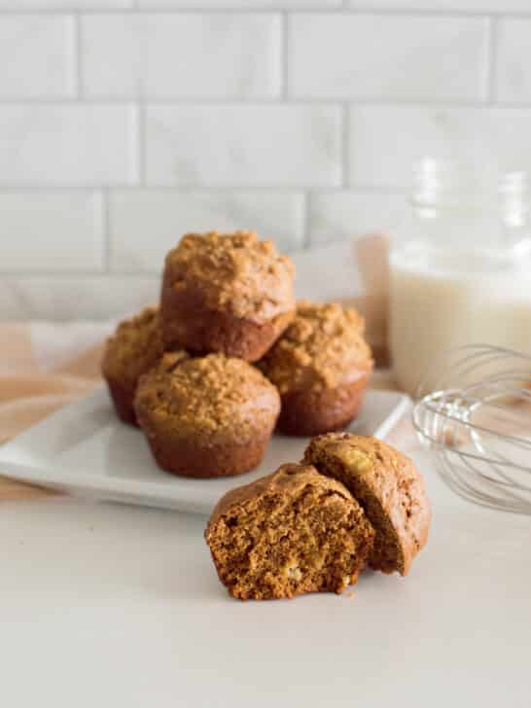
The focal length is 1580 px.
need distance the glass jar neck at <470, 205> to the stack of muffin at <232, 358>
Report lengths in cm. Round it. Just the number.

20

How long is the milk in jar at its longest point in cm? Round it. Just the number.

14

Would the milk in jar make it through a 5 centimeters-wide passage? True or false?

false

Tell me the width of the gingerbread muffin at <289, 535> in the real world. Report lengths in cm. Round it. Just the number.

7

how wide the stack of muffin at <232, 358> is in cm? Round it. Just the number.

13

